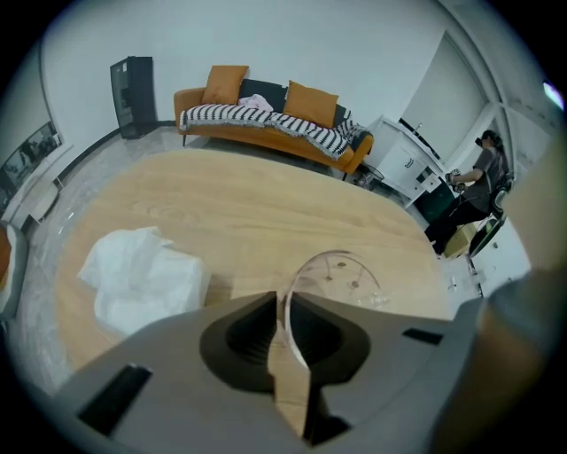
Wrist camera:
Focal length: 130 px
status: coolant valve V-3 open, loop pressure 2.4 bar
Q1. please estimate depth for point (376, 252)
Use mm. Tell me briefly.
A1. Approximately 240 millimetres.

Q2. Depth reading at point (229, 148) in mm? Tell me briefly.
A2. Point (229, 148) sits about 1167 millimetres away.

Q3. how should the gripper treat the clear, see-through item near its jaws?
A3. Gently, with light grip force

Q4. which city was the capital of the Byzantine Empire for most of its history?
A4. Constantinople

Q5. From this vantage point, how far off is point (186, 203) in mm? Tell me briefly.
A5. 193 millimetres.

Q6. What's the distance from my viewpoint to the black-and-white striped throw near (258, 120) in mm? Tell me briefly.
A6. Estimated at 842 millimetres.

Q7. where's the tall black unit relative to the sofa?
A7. It stands on the floor to the left of the sofa.

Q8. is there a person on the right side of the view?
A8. Yes, there is

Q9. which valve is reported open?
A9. V-3

